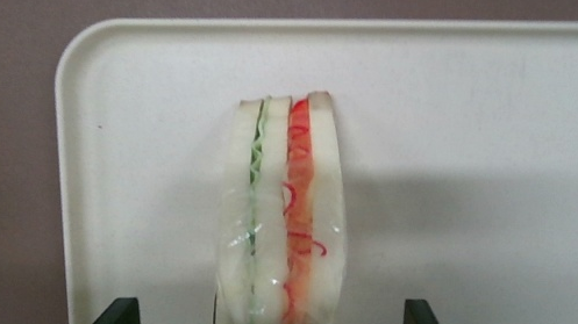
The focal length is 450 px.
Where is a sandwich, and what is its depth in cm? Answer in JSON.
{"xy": [279, 260], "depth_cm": 16.5}
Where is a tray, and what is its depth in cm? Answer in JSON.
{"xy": [492, 109], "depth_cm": 23.2}
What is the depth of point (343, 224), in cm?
18.4
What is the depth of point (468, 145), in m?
0.234
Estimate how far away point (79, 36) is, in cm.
21.7
